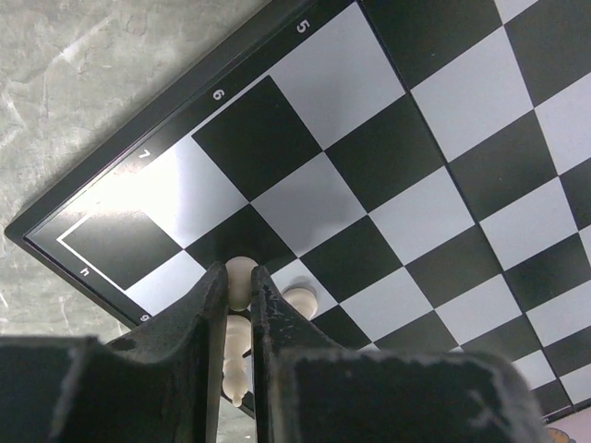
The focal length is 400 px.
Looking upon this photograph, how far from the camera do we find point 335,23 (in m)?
0.118

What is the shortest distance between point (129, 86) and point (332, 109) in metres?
0.069

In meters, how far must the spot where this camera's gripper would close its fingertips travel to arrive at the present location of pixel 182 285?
0.027

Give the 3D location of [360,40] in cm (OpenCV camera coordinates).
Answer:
(1.9, -5.4, 12.1)

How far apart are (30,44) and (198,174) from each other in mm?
67

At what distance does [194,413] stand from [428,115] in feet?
0.378

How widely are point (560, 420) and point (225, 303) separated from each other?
0.235 metres

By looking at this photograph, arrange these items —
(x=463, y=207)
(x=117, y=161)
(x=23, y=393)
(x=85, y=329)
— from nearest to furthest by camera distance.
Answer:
(x=23, y=393), (x=117, y=161), (x=463, y=207), (x=85, y=329)

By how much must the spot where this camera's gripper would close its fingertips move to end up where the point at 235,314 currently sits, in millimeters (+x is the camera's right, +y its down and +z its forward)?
(-5, 21, 18)

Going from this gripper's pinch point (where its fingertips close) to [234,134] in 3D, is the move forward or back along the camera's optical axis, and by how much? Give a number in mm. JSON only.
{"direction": "back", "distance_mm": 19}

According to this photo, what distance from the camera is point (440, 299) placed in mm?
182

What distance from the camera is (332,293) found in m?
0.170

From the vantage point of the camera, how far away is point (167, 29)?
124mm

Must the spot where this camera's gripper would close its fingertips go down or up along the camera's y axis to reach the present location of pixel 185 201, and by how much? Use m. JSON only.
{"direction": "up", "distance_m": 0.025}

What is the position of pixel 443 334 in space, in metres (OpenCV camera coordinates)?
(0.069, 0.053, 0.194)

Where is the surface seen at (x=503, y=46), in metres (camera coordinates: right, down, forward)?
(0.064, -0.054, 0.129)

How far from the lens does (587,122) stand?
0.484ft

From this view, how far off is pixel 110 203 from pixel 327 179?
77 millimetres

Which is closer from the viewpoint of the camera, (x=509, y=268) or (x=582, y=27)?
(x=582, y=27)

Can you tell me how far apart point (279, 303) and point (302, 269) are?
59mm

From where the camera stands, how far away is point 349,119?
0.133 m

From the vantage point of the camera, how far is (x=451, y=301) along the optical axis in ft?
0.600

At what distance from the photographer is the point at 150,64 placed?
0.420 ft

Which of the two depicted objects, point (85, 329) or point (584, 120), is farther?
point (85, 329)

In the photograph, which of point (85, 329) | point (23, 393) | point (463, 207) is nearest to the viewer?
point (23, 393)

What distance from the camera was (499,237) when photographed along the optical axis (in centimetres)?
16.8

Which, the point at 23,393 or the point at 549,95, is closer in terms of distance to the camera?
the point at 23,393
